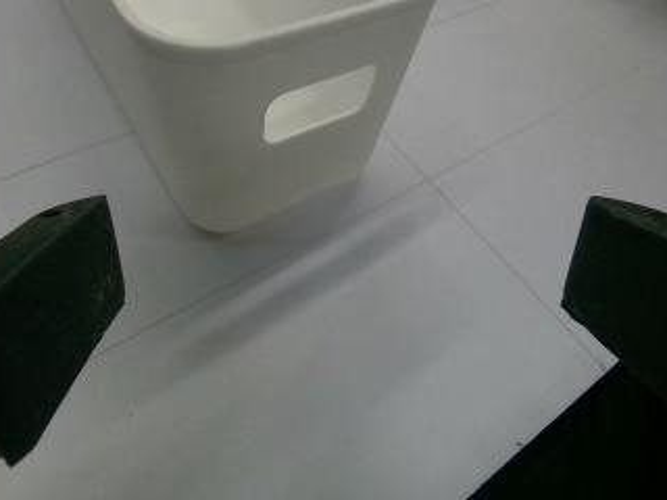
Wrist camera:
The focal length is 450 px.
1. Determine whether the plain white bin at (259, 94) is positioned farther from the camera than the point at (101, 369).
No
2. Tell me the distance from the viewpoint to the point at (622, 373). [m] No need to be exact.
~0.18 metres
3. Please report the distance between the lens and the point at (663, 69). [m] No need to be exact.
~0.29 metres
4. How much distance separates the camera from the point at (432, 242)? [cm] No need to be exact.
~20 centimetres
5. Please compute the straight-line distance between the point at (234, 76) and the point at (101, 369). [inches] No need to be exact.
~4 inches
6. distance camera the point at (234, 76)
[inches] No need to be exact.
~4 inches
